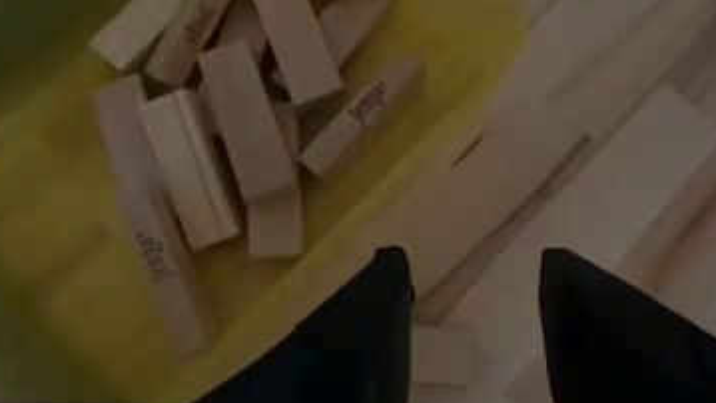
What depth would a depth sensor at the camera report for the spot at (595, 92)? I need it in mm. 326 mm
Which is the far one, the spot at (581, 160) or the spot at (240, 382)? The spot at (581, 160)
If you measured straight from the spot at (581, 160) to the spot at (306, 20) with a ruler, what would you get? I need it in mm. 153 mm
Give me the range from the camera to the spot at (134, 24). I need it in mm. 334 mm
